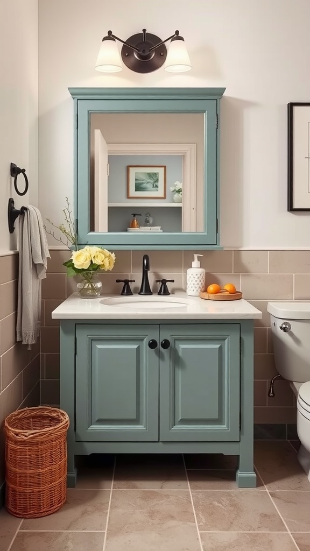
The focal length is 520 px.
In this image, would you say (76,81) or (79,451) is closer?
(79,451)

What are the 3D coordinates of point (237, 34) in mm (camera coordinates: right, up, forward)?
(414, 1208, 2633)

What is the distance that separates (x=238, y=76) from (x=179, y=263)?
98 centimetres

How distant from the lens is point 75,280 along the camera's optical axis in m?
2.71

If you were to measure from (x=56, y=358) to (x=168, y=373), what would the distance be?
0.80m

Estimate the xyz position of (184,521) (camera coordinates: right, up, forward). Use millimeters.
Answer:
(110, -903, 1929)

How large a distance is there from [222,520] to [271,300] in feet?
3.73

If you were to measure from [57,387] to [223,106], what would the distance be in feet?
5.48

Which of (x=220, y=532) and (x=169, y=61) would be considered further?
(x=169, y=61)

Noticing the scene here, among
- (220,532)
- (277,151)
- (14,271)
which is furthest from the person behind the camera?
(277,151)

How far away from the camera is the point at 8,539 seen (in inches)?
71.3

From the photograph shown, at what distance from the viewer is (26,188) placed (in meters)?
2.20

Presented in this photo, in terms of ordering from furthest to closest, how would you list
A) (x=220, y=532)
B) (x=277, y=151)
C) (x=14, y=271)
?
1. (x=277, y=151)
2. (x=14, y=271)
3. (x=220, y=532)

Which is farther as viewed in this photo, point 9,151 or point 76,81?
point 76,81

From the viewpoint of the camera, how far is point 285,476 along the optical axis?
7.56 ft

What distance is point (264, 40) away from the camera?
8.64ft

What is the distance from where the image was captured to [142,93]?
2.55 m

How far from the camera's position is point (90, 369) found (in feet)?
7.14

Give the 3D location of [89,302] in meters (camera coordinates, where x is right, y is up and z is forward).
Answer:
(-0.30, -0.12, 2.38)

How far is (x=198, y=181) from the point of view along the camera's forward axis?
2590 millimetres

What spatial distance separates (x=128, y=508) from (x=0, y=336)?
83 cm

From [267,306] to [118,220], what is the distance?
0.88 meters

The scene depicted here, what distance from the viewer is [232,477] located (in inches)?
90.2
